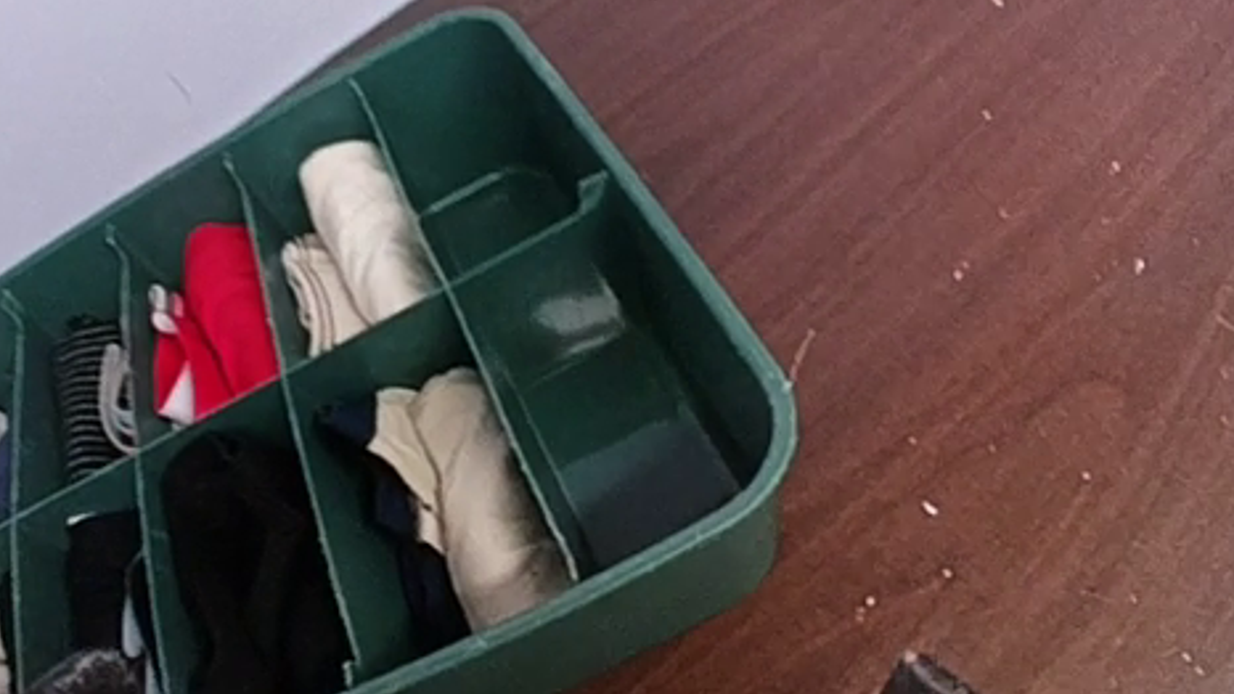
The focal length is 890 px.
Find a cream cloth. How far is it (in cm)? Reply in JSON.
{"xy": [369, 231], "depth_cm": 32.3}
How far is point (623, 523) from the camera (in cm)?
27.5
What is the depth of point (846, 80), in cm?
36.4
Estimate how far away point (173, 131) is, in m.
0.512
